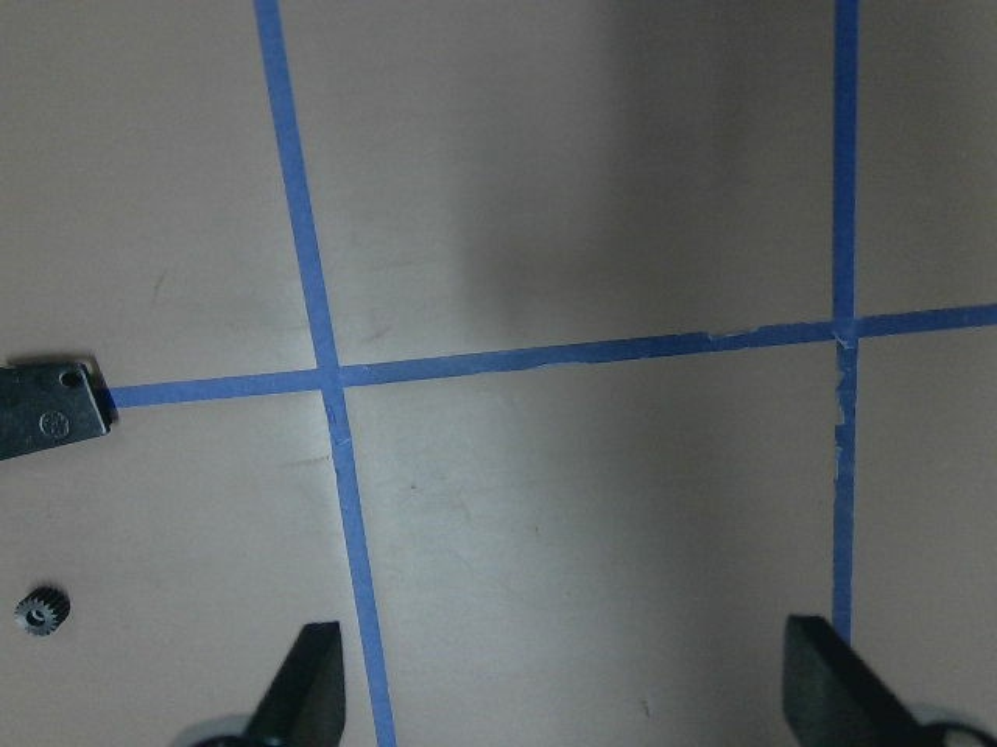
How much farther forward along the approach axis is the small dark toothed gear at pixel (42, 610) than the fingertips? The small dark toothed gear at pixel (42, 610) is 18.5 centimeters ahead.
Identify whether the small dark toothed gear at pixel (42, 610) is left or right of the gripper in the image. That's left.
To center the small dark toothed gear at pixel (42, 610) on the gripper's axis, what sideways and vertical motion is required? The in-plane displacement from the gripper axis to the small dark toothed gear at pixel (42, 610) amounts to 24.1 centimeters to the left and 8.0 centimeters down.
